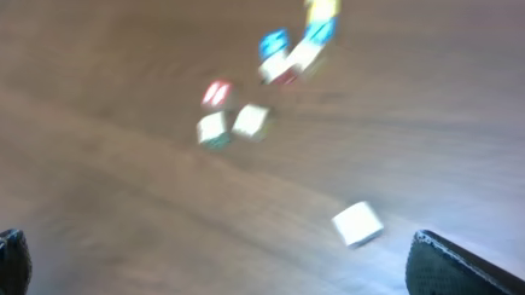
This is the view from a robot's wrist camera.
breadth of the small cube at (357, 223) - 3.8 cm
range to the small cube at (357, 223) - 37.8 cm
